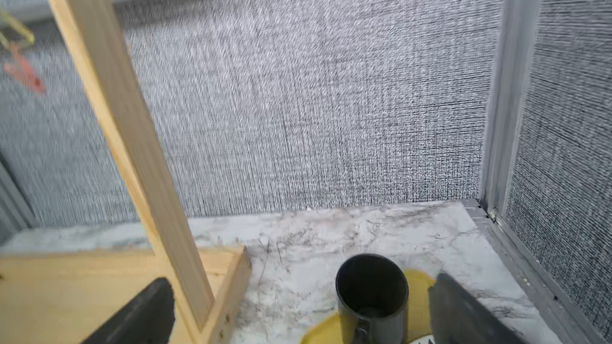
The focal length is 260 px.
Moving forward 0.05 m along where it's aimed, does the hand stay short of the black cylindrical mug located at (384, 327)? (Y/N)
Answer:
Y
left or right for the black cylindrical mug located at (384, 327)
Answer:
Pretty sure it's right.
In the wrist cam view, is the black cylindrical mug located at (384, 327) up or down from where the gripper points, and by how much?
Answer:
Around 0.184 m down, I think.
